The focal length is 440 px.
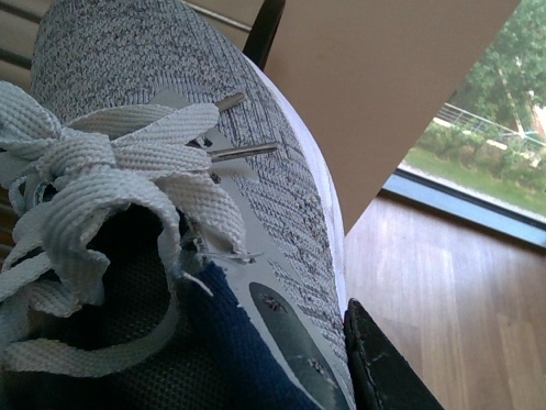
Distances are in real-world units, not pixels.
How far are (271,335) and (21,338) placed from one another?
0.152 ft

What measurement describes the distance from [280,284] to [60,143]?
45 mm

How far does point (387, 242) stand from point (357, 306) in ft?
3.263

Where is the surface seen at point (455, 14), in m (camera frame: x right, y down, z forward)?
(0.204, -0.213, 0.478)

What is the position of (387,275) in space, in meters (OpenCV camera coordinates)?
(0.258, 0.159, 0.970)

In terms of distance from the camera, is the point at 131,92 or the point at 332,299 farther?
the point at 131,92

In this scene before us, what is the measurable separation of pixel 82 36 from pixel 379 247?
37.44 inches

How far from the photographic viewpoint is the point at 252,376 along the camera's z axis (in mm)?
63

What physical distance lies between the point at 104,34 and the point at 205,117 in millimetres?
59

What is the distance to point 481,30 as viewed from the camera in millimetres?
486

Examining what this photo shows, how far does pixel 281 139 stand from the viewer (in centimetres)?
11.7

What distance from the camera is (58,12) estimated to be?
15.1cm

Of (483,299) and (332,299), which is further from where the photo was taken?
(483,299)

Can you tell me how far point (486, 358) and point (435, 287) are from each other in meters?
0.186

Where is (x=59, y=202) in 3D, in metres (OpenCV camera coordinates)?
(-0.033, 0.000, 0.070)

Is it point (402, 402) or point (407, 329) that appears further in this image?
point (407, 329)

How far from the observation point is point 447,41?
50.3 cm

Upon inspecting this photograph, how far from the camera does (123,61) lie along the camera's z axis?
131 mm

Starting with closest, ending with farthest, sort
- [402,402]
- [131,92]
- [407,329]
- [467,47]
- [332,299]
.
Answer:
1. [402,402]
2. [332,299]
3. [131,92]
4. [467,47]
5. [407,329]

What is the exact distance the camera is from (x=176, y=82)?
0.405 feet

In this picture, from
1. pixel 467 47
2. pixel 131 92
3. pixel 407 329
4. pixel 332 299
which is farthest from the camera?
pixel 407 329

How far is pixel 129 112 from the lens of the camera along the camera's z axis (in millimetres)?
100

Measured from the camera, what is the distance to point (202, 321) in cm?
7.0
